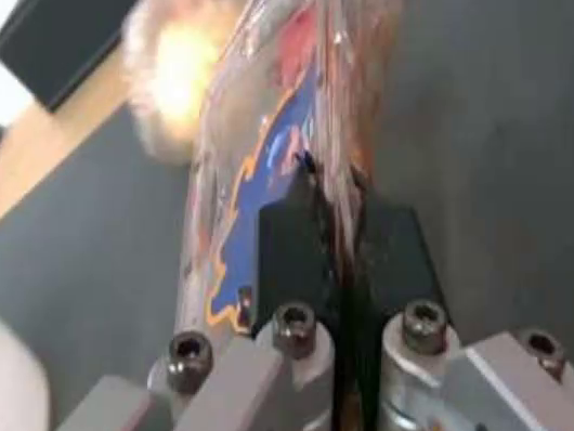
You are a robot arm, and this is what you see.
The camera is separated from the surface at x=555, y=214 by 164 millimetres.
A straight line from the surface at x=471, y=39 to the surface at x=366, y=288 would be 151 millimetres long.
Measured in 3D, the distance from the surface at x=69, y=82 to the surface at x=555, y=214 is 604 millimetres.
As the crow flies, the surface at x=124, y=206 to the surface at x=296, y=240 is 295 millimetres.
